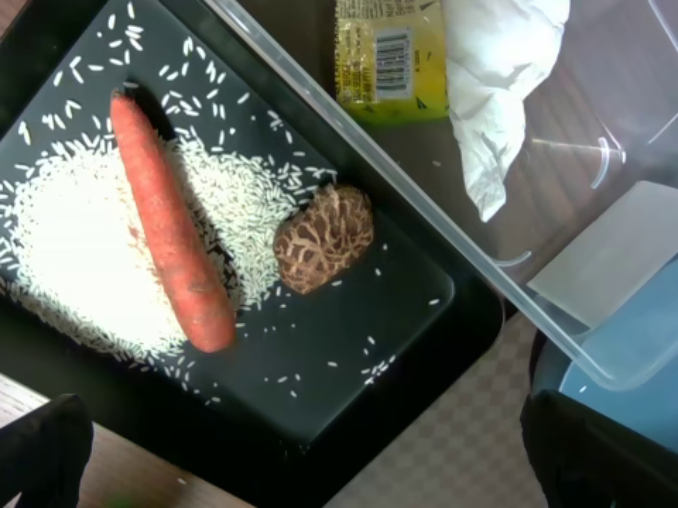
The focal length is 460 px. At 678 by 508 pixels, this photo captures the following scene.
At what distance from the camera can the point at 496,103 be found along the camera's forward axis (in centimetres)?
23.6

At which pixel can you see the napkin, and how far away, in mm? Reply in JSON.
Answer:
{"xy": [496, 71], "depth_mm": 232}

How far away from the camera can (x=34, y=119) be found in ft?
0.679

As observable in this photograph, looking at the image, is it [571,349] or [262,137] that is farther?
[262,137]

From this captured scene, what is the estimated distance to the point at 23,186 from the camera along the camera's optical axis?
0.215 meters

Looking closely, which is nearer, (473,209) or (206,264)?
(206,264)

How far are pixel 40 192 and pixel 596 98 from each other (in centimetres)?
31.1

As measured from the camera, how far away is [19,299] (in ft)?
0.762

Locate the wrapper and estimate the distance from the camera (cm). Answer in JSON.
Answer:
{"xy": [390, 57], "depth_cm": 21.2}

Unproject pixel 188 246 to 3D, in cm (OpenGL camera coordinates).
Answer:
(-7.4, 0.4, -22.1)

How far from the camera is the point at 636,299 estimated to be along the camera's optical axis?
0.258 m

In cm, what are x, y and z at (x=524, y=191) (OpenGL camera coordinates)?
(11.2, 3.8, -28.6)

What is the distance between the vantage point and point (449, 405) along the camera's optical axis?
0.326 metres

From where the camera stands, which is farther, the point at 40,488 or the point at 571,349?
the point at 571,349

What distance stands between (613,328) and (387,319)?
121 millimetres

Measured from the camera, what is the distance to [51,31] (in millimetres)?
184

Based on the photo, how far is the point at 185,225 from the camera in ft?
0.726

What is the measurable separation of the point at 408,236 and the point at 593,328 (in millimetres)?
108

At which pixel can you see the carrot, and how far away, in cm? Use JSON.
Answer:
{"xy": [171, 226], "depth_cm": 21.7}

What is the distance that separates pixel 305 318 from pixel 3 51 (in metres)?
0.194
